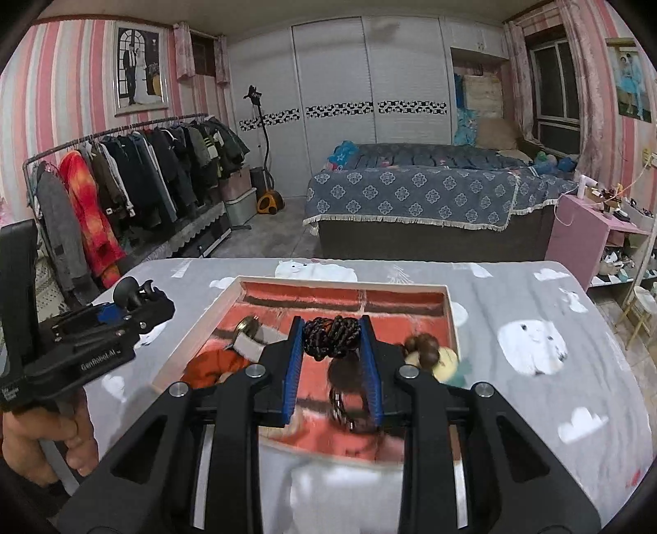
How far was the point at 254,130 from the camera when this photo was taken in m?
3.137

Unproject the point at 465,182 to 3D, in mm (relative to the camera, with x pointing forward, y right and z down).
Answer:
(1229, 775, -446)

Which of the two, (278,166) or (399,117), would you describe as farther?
(278,166)

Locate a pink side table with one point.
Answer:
(583, 234)

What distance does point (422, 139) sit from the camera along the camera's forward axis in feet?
9.408

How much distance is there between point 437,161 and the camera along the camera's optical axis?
7.555 feet

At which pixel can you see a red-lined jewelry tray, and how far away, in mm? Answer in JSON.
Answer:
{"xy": [446, 318], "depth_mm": 296}

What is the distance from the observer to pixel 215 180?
2.119 meters

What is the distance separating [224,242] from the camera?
2517 millimetres

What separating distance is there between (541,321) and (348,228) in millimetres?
1268

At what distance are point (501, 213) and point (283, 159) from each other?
2.871 m

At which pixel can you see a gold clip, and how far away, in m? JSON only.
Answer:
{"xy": [246, 329], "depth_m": 0.263}

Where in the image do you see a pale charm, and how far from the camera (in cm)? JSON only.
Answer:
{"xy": [447, 365], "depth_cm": 20.2}

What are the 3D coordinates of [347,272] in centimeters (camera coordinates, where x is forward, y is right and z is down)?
(44.1, 3.4, 1.8)

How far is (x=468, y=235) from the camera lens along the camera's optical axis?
4.470 feet

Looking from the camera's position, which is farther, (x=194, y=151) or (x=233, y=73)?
(x=233, y=73)

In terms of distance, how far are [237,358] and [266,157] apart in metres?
3.369

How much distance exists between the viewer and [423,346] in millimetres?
218

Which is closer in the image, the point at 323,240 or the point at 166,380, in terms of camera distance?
the point at 166,380

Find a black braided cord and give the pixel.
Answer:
[331, 335]

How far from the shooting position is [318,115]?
293.6 centimetres

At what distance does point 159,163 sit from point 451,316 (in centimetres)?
193.4
